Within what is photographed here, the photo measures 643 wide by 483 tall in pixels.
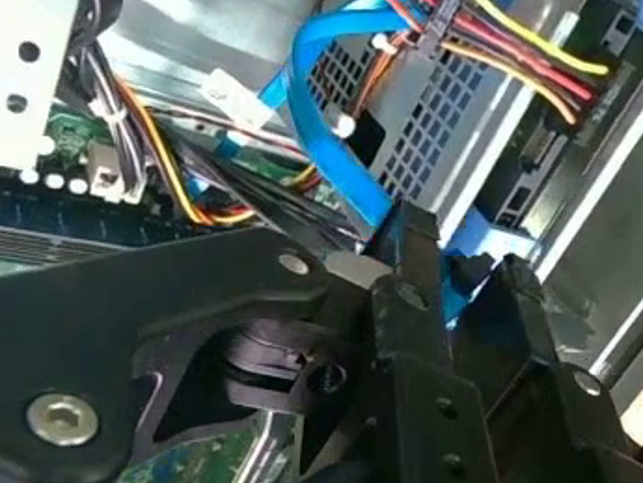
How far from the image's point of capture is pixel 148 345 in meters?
0.088

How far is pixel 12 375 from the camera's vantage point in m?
0.075

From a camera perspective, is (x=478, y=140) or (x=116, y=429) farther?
(x=478, y=140)

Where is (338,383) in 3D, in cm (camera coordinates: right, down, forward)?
(0.3, 2.2, 11.4)

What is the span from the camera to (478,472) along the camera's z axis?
8.1 centimetres

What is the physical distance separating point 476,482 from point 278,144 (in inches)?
8.94

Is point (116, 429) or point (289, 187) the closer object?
point (116, 429)

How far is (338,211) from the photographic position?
0.299 meters

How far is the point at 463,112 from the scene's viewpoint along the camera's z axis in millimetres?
226

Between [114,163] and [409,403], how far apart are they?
0.236 metres

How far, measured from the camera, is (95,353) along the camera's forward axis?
0.082m

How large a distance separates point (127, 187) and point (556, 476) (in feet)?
0.705

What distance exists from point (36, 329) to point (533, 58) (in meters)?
0.145

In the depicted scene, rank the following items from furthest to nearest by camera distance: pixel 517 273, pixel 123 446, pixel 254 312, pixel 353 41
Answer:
pixel 353 41, pixel 517 273, pixel 254 312, pixel 123 446

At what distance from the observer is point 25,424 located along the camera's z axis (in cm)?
7.0

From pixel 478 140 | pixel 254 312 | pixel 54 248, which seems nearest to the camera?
pixel 254 312

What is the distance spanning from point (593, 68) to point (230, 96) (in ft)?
0.439

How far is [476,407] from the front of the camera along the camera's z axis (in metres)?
0.093

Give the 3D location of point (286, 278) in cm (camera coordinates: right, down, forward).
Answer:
(-0.5, 0.6, 11.0)

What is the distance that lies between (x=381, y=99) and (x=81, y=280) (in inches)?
7.47

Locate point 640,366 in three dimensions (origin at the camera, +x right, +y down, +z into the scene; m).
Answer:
(0.115, 0.045, 0.254)

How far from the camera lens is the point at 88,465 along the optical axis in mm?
69

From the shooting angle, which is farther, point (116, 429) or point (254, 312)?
point (254, 312)
